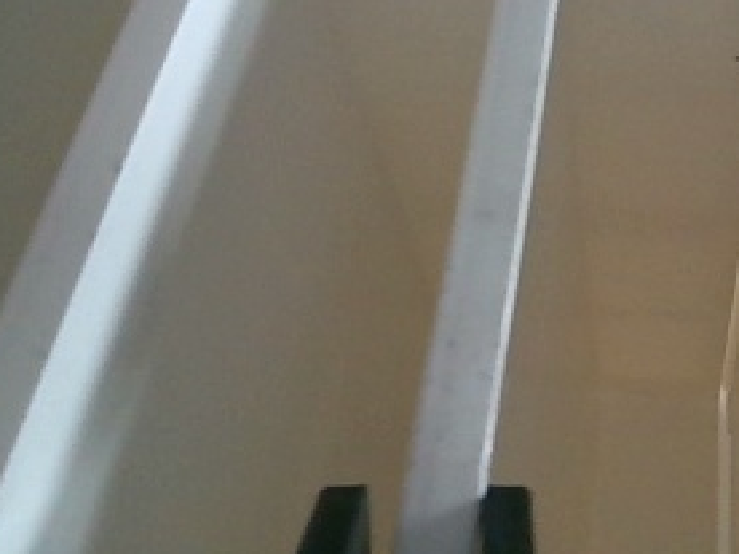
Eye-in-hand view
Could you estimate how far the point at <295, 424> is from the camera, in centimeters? It's 25.9 cm away.
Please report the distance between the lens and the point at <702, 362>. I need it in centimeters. Looks like 45.5 cm.
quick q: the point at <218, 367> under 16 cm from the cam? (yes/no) no
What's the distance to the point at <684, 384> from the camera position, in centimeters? Maybe 47.3 cm.
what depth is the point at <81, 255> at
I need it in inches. I'd estimate 7.0 in.
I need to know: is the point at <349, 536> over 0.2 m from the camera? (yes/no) no
